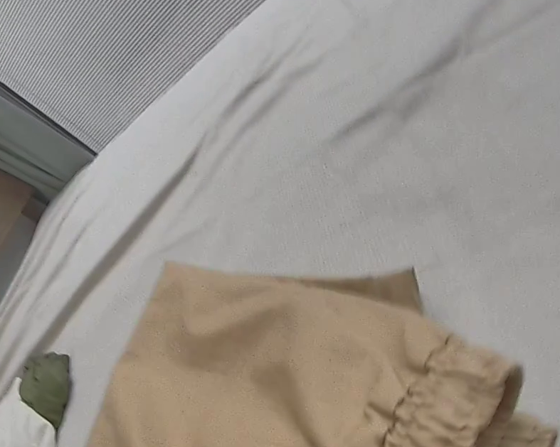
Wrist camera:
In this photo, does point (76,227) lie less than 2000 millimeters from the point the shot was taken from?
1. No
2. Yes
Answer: 2
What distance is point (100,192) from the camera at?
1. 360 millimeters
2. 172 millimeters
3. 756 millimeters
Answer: 3
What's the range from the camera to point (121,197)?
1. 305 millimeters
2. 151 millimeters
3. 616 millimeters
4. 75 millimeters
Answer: 3
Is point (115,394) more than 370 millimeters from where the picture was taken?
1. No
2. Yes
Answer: 1
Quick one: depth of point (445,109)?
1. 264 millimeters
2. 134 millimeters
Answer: 1
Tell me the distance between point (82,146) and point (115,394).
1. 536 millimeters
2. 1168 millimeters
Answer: 2
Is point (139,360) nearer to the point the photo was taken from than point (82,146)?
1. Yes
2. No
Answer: 1
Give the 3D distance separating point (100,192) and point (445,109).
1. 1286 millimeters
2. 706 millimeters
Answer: 2
